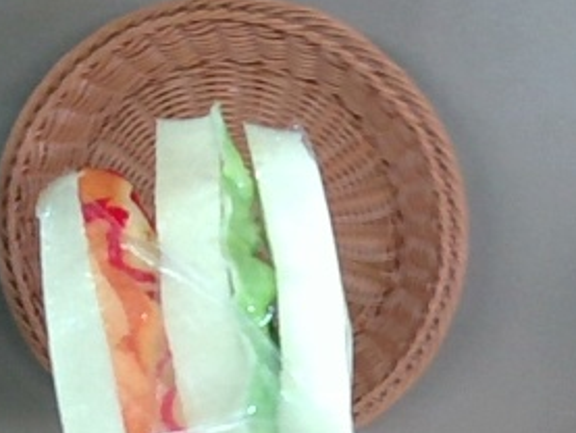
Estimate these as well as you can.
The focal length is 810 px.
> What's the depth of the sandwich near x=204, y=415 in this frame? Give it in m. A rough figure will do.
Roughly 0.12 m.
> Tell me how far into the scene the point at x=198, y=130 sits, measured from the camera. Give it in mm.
It's 167 mm away.
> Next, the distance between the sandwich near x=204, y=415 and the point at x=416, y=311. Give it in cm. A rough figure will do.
Around 41 cm, point to point.
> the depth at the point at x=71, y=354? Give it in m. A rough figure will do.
Its depth is about 0.12 m.
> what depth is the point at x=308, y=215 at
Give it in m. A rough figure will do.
The depth is 0.14 m.
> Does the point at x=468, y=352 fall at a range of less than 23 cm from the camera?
no
